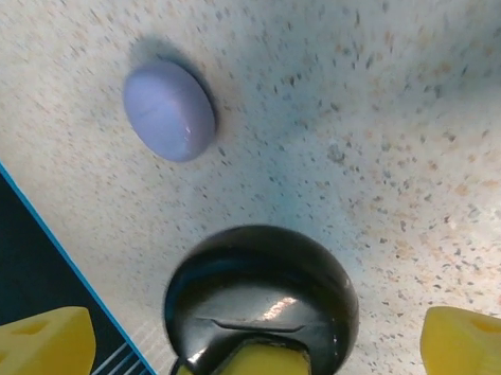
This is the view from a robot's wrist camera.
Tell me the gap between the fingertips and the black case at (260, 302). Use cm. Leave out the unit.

0.6

